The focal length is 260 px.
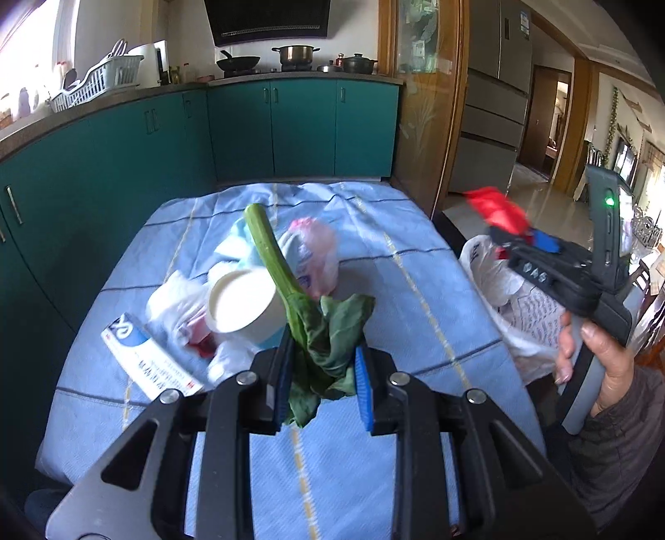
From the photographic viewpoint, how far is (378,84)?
1.290m

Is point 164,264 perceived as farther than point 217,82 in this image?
No

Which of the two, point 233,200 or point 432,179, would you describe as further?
point 432,179

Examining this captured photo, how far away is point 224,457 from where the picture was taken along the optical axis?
4.3 cm

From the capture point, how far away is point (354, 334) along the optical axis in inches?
3.97

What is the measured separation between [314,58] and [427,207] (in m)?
1.459

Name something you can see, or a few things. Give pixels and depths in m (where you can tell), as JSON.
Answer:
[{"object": "blue tablecloth", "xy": [399, 266], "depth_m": 0.310}, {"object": "pink plastic bag", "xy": [314, 254], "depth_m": 0.237}, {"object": "printed box", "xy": [146, 357], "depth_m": 0.172}, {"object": "dish rack", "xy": [96, 83]}, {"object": "green vegetable stalk", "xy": [270, 254], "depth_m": 0.107}, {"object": "wrapper", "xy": [497, 210]}]

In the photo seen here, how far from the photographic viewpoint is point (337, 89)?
1.306m

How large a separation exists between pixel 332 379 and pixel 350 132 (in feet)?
5.552

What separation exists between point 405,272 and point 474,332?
0.113 meters

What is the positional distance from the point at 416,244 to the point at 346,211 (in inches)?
5.03

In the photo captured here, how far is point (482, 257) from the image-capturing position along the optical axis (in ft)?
1.311

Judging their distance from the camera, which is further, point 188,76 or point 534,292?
point 188,76

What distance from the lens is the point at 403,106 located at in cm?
137.7

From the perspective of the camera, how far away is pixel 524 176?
2.592 metres

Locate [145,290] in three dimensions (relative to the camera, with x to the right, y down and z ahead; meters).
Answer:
(-0.225, 0.029, 0.266)

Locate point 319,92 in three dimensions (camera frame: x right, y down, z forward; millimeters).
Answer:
(-18, -1082, 1310)

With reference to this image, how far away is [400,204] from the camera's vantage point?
0.439m
